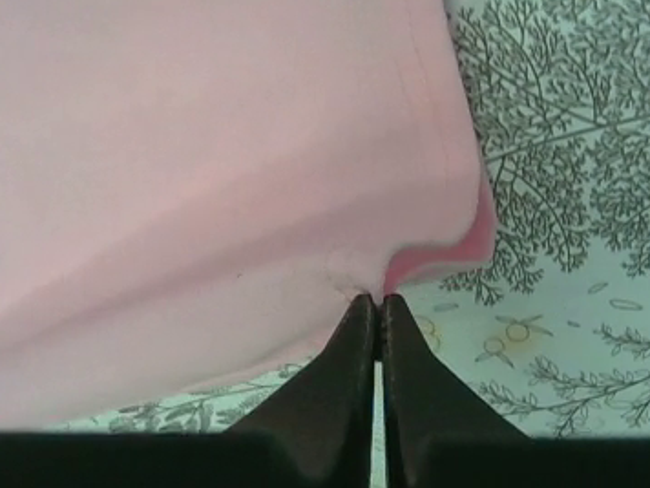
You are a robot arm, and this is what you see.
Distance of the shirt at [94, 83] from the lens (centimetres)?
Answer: In camera coordinates, the shirt at [94, 83] has a depth of 21.7 centimetres.
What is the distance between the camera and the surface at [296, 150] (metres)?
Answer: The distance between the lens and the surface at [296, 150] is 0.207 metres.
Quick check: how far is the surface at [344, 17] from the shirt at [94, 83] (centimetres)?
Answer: Straight-line distance, the surface at [344, 17] to the shirt at [94, 83]: 8.0 centimetres.
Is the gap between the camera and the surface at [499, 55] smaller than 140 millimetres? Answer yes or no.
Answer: No
